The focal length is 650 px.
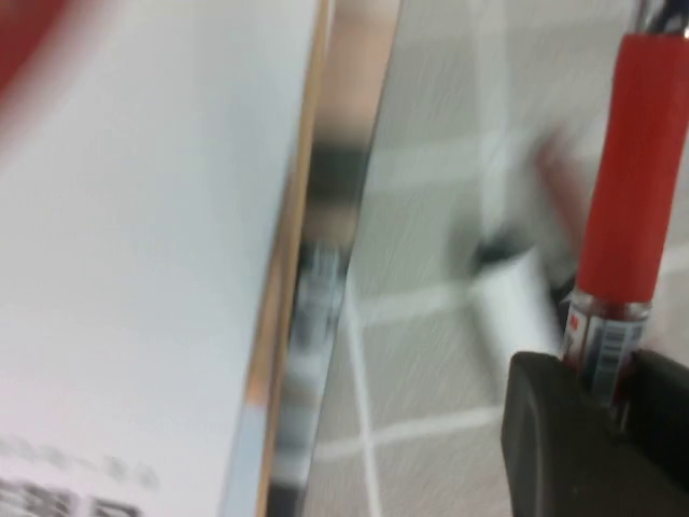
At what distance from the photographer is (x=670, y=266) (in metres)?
0.217

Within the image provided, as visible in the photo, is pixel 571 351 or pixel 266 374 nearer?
pixel 571 351

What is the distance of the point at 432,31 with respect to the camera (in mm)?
200

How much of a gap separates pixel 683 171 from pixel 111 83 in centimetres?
17.8

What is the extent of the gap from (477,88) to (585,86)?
34 millimetres

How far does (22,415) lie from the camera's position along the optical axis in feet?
0.638

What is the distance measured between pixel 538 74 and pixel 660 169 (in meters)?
0.124

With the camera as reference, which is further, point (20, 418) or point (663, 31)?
point (20, 418)

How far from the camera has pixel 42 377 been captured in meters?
0.193

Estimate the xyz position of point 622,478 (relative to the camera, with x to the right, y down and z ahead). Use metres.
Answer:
(0.028, 0.021, 0.066)

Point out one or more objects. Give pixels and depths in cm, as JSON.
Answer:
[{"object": "pen", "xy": [635, 172], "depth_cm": 9.2}]

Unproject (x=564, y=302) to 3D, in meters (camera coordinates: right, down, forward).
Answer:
(0.071, 0.011, 0.205)

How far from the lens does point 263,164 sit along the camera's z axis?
0.187 m

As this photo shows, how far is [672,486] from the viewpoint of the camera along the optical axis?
2.50 inches

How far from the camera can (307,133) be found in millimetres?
191

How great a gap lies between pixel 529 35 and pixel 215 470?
0.535ft

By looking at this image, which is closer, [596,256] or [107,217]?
[596,256]

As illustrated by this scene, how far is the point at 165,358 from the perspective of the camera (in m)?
0.193
